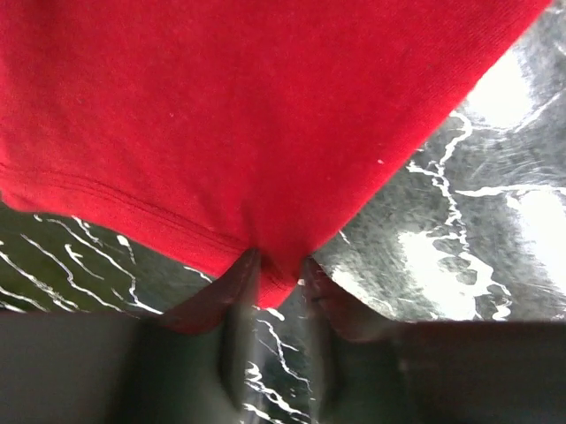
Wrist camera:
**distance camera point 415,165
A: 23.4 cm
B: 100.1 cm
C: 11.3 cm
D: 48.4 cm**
C

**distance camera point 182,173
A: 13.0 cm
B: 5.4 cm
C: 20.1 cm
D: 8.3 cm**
A

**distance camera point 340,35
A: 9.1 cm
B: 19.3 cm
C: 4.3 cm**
A

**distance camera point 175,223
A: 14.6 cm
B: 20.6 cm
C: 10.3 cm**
A

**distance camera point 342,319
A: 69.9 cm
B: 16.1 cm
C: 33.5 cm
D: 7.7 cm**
D

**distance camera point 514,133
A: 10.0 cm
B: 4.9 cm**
A

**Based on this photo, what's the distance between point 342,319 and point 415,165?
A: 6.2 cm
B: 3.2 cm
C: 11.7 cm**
A

